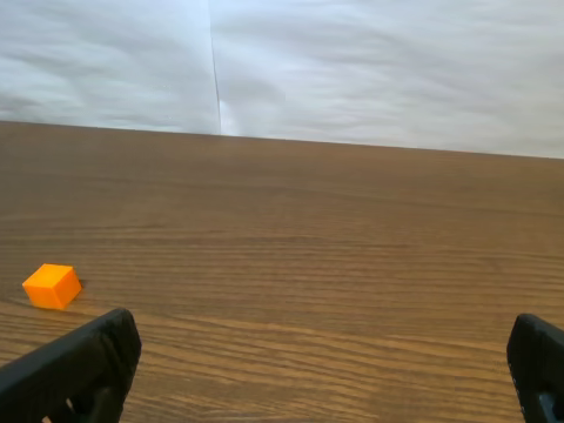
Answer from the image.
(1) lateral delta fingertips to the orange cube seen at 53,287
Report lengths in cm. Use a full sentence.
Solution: The side-to-side move that centers the gripper on the orange cube seen at 53,287 is 22.0 cm left.
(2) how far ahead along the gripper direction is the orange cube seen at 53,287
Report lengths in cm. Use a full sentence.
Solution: The forward offset of the orange cube seen at 53,287 from the gripper's fingertips along the tool axis is 16.7 cm.
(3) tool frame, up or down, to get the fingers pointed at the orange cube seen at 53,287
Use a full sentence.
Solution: In the gripper's own frame, pointing straight at the orange cube seen at 53,287 requires the gripper to move down.
